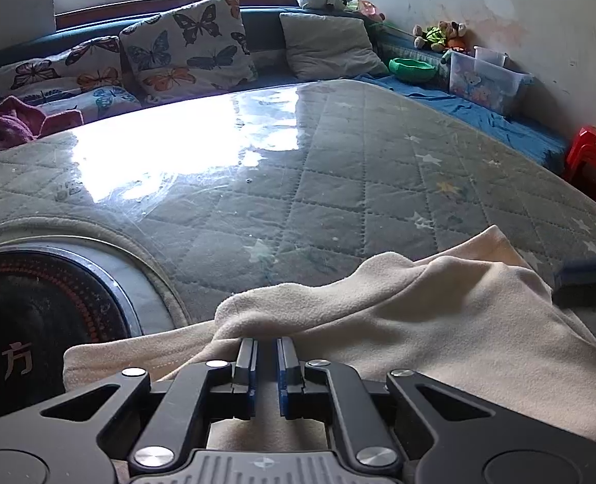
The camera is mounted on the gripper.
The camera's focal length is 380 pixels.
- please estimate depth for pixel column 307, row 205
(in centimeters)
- 28.6 centimeters
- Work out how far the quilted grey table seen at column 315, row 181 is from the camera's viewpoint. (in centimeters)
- 31.6 centimeters
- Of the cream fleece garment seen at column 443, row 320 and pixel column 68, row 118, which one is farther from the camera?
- pixel column 68, row 118
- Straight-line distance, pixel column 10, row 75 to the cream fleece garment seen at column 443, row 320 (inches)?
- 67.3 inches
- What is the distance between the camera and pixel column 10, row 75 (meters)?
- 1.114 meters
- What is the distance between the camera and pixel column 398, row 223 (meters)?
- 0.277 meters
